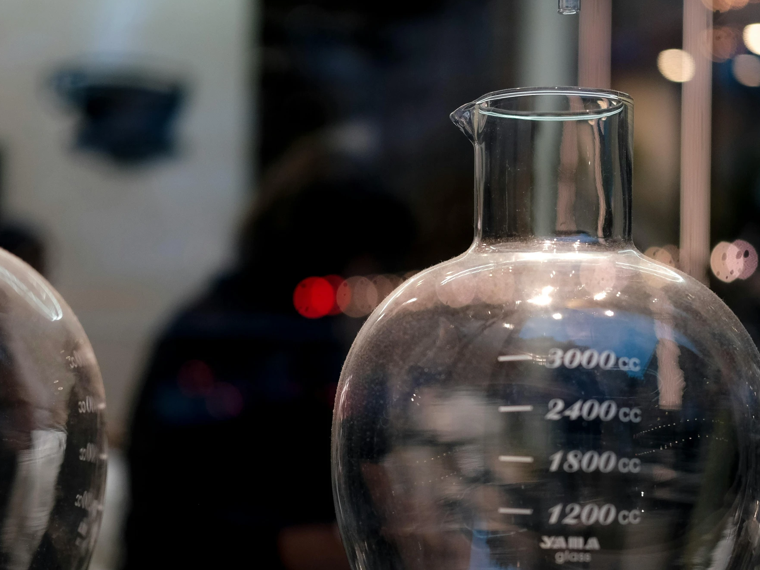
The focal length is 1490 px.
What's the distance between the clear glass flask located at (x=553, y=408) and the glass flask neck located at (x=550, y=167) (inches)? Around 4.9 inches
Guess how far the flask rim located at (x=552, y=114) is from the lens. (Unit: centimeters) Around 65.6 centimeters
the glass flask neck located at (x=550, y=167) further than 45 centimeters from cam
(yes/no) Yes
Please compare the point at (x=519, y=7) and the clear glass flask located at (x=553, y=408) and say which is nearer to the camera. The clear glass flask located at (x=553, y=408)
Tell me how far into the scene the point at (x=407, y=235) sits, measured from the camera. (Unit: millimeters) Around 923 millimeters
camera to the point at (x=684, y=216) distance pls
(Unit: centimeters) Around 94.4 centimeters
